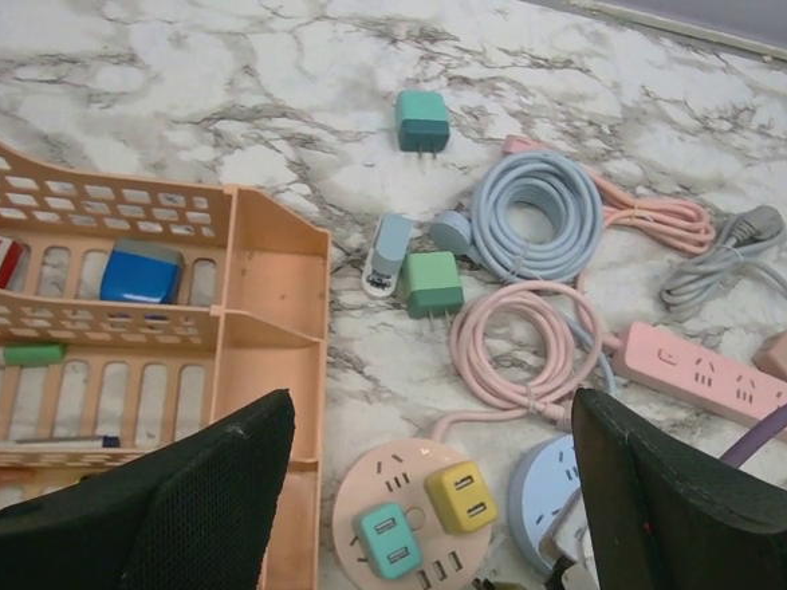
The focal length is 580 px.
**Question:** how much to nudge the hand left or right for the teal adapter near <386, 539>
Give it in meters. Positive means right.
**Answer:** -0.035

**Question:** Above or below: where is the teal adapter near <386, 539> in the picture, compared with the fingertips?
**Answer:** below

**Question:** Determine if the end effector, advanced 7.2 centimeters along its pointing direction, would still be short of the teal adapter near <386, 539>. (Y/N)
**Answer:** N

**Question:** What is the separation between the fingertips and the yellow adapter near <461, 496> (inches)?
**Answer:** 8.7

